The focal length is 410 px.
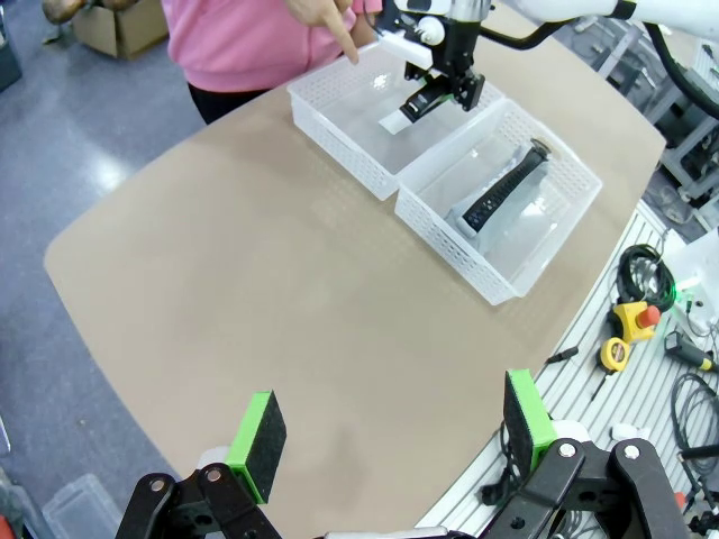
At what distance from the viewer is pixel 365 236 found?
1.799ft

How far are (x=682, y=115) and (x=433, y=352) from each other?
2963 millimetres

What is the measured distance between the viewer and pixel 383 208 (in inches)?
22.41

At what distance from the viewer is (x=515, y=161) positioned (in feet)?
2.004

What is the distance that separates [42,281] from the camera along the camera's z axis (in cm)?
128.9

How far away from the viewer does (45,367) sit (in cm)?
117.3

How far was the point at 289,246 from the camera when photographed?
0.524 m

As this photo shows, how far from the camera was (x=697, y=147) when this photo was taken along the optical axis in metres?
2.017

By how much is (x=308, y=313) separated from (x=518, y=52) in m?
0.777

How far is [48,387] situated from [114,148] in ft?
3.549

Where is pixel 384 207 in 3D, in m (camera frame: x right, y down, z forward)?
(0.032, -0.098, 0.571)

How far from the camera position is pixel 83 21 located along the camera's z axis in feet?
5.191

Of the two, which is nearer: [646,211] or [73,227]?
[73,227]

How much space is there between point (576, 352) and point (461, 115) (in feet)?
1.562

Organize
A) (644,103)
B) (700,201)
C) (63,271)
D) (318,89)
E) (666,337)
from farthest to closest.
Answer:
(644,103)
(700,201)
(666,337)
(318,89)
(63,271)

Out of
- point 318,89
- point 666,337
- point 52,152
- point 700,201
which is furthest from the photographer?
point 700,201

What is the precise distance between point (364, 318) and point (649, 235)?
0.794 meters

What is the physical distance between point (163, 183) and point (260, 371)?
30.3 centimetres

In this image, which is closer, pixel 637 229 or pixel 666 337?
pixel 666 337

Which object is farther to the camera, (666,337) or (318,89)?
(666,337)

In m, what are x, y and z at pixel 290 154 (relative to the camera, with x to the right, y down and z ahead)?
(-0.106, -0.181, 0.579)

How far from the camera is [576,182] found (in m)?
0.604

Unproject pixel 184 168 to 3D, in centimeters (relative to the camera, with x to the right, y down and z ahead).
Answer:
(-25.8, -15.7, 54.2)
